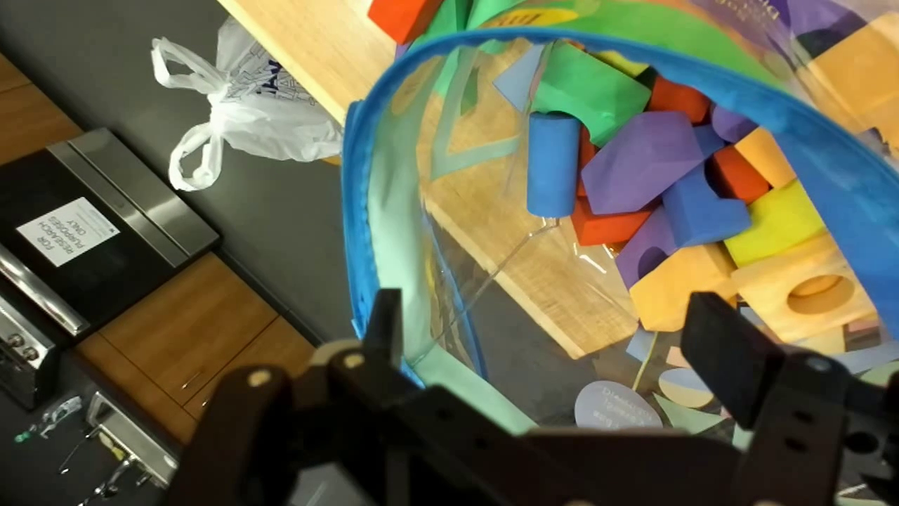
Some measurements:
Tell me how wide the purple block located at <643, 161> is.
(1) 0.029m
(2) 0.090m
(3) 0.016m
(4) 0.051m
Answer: 4
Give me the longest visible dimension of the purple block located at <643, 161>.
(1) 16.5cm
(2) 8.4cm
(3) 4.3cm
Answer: 2
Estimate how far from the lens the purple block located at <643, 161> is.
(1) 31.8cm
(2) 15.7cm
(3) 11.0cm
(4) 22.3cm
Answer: 1
